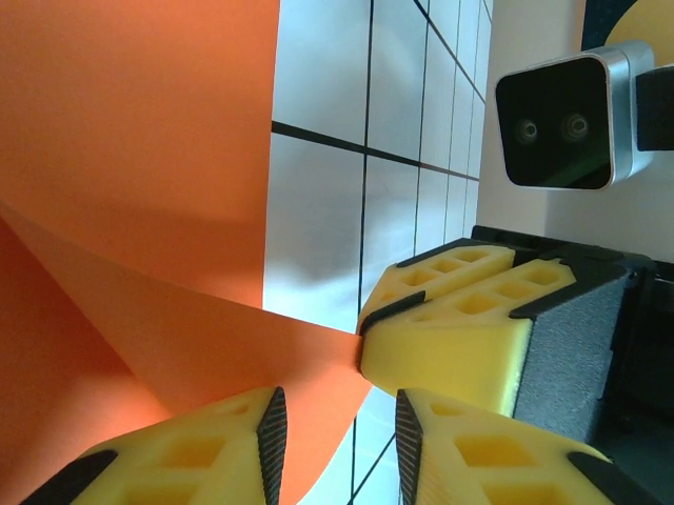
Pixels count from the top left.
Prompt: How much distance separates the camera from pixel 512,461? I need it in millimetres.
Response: 70

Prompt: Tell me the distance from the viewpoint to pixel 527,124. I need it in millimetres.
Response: 144

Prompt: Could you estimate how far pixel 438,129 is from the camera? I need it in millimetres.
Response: 343

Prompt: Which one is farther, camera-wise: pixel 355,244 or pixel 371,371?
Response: pixel 355,244

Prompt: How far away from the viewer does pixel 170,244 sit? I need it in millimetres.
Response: 108

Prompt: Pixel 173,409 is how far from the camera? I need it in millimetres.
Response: 98

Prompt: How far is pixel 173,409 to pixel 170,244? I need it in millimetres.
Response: 41

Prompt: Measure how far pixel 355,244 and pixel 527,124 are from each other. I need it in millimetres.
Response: 99

